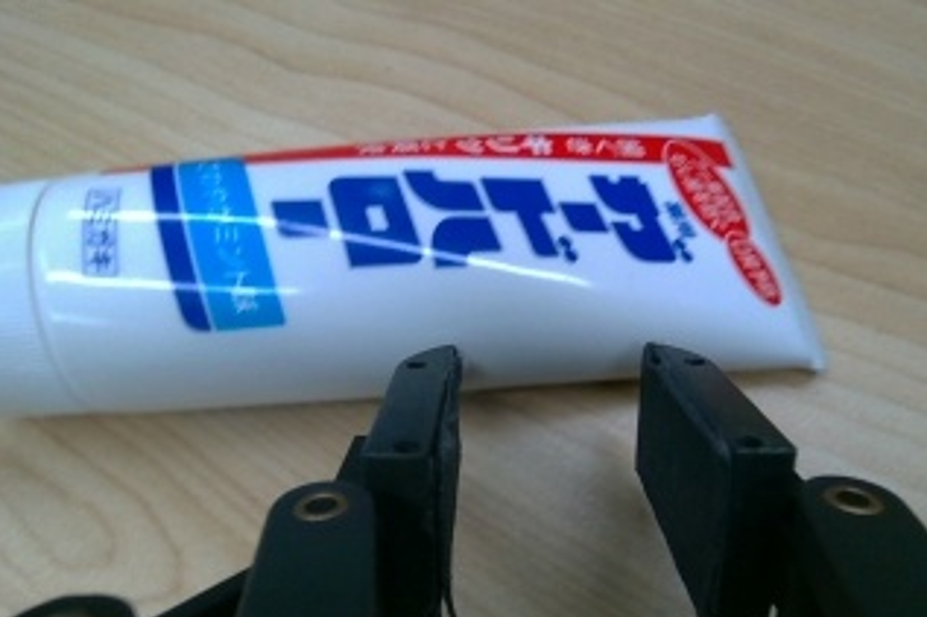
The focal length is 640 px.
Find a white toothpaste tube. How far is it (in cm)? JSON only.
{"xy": [226, 282], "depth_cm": 10.5}
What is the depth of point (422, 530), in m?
0.070
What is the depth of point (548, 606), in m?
0.109
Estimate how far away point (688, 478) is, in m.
0.079
